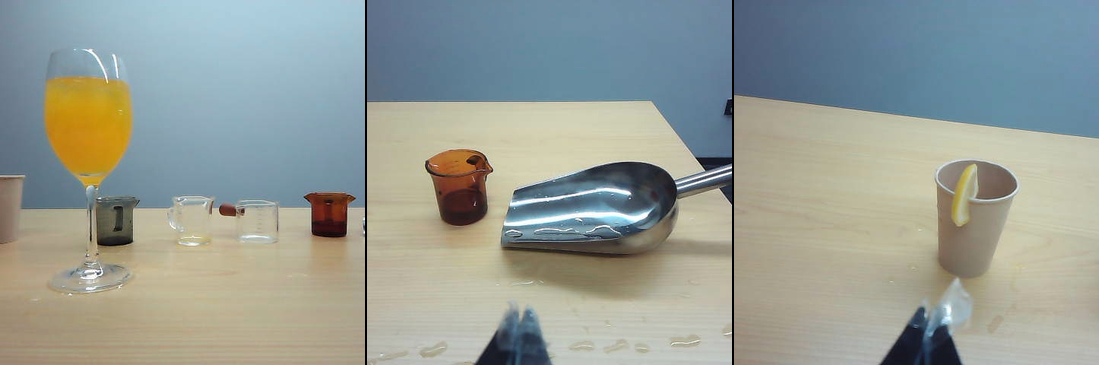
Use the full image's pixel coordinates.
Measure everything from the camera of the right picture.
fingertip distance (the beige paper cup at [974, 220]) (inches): 7
